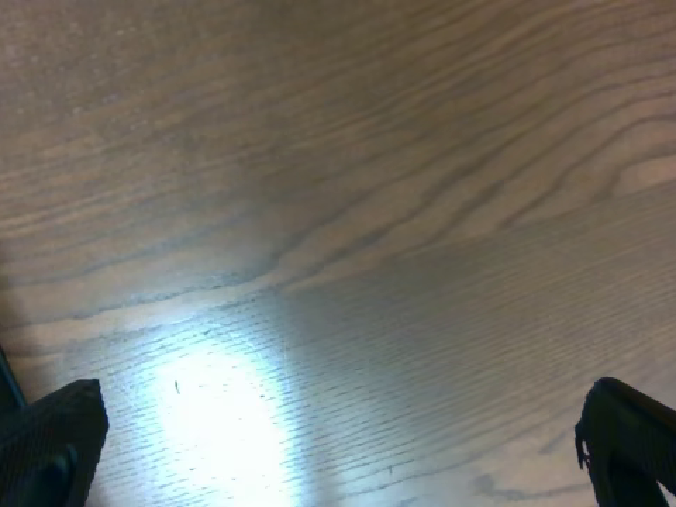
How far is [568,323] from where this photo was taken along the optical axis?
32.1 centimetres

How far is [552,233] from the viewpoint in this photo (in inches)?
11.92

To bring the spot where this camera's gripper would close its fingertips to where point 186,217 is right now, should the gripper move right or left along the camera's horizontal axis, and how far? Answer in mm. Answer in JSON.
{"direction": "left", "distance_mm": 85}

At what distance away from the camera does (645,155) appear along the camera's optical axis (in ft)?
0.98

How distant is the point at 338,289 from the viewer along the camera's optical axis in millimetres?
290

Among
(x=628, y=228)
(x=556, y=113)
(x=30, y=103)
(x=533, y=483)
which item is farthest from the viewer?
(x=533, y=483)

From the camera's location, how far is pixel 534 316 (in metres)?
0.32

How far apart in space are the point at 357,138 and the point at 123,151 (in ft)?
0.44

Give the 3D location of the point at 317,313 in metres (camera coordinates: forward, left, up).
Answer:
(0.292, 0.013, -0.038)

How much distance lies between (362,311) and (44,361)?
0.656 feet

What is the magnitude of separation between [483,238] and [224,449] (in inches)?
8.72

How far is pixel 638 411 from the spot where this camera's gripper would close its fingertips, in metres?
0.06

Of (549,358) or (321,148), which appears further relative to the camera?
(549,358)

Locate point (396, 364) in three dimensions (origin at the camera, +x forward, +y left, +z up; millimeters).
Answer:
(309, -39, -74)

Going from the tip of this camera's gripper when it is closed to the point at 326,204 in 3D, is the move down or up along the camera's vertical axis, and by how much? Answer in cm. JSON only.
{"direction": "up", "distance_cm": 6.4}

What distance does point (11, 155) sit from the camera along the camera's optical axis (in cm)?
24.3

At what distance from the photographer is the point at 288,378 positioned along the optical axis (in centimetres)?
30.0

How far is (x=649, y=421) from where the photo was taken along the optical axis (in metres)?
0.07

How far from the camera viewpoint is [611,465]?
0.09 meters

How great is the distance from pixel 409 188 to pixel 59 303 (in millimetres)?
222

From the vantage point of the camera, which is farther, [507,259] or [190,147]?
[507,259]

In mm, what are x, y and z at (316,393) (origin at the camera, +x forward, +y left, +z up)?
(305, 15, -93)

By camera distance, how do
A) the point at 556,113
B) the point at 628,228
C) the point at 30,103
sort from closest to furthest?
1. the point at 30,103
2. the point at 556,113
3. the point at 628,228

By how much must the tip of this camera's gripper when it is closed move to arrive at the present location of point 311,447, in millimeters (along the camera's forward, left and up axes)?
(219, 14, -99)

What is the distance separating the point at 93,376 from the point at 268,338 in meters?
0.11

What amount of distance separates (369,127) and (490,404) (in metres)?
0.21

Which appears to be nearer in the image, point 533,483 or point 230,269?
point 230,269
